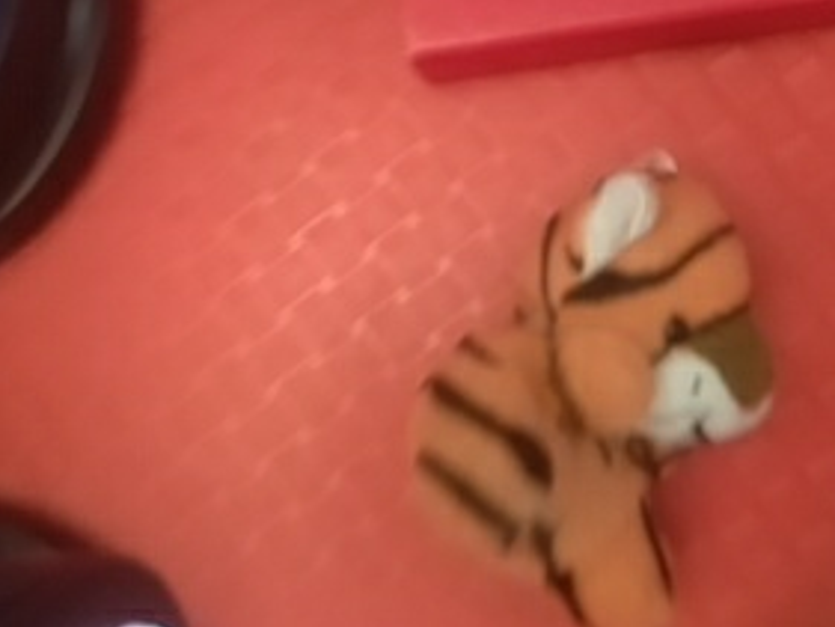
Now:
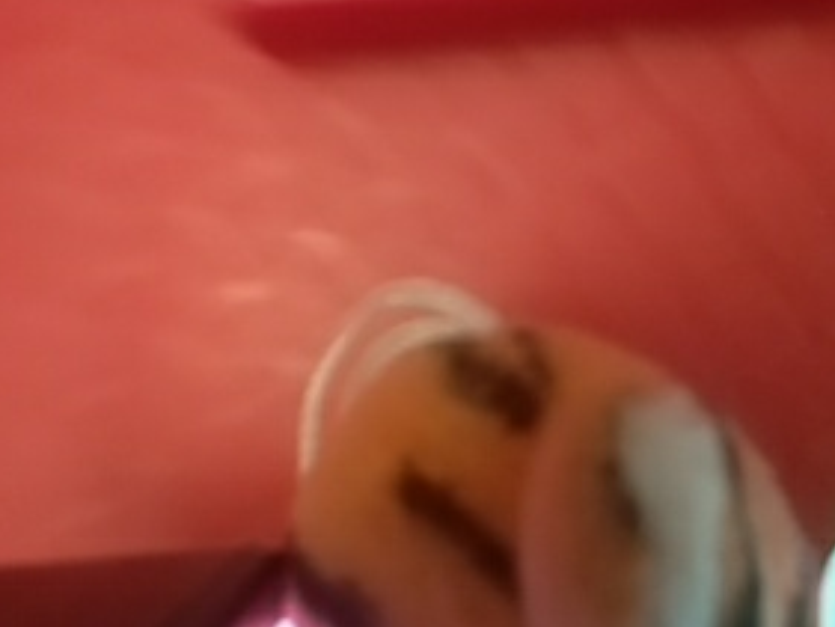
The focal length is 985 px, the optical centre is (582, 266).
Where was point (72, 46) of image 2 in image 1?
[311, 79]
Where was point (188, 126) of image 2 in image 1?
[380, 124]
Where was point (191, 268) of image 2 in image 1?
[384, 207]
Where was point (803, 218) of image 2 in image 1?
[746, 165]
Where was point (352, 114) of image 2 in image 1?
[475, 113]
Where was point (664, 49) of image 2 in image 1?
[658, 67]
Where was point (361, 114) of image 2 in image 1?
[481, 113]
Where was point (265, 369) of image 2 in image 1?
[429, 265]
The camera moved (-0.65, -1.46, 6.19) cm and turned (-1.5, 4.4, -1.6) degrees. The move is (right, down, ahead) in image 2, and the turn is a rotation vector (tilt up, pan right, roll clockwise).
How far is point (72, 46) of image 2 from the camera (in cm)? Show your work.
In image 1: (311, 79)
Lens distortion: too large to triangulate
Depth by eye: about 9.0 cm
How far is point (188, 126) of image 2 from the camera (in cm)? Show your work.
In image 1: (380, 124)
Lens distortion: small
With the camera's turn undone = (380, 124) rotated by (1.5, -4.4, 1.6) degrees = (303, 88)
Shift in x = 303 - 188 = 115 px
Pixels from centre = 303 - 582 = -279 px
Depth = (focal length * move right - pixels from centre * move ahead) / shift = (985 * (-0.65) - (-279) * 6.19) / 115 = (-640.25 - (-1727.01)) / 115 = 1086.76 / 115 = 9.5 cm
